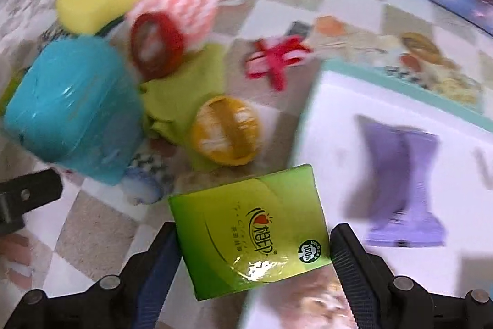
A gripper closing on the green packet @ 249,233 needs an opening of about 6.1 cm.
